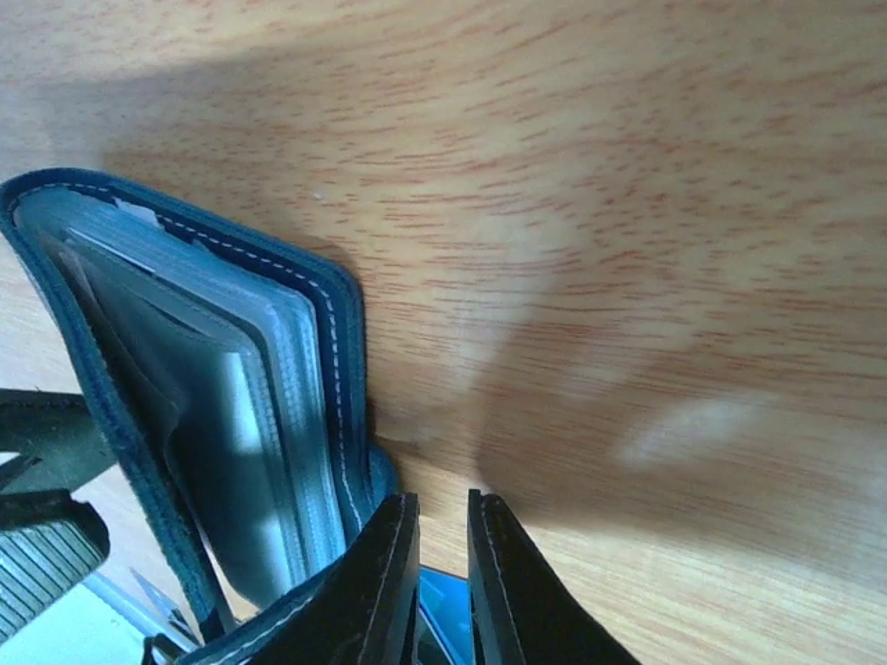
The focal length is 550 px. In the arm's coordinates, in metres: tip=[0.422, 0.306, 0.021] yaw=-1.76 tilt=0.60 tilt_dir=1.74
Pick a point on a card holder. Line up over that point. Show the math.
Card holder: at (173, 301)
Going straight down, the gripper lands at: (463, 493)
Gap right in the image ≈ -0.044 m
Gap up in the image ≈ 0.037 m
Image right, in the arm's axes = (cos(yaw), sin(yaw)) = (cos(-1.76), sin(-1.76)) = (-0.188, -0.982)
Image up, in the arm's axes = (-sin(yaw), cos(yaw)) = (0.982, -0.188)
Move = gap right * image right + gap up * image up = -0.044 * (-0.188, -0.982) + 0.037 * (0.982, -0.188) = (0.045, 0.036) m
Target = tip + move = (0.422, 0.306) + (0.045, 0.036) = (0.467, 0.342) m
Distance to move = sqrt(0.045^2 + 0.036^2) = 0.058 m
Lined up already (within 0.02 m)? 0.058 >= 0.02, so no
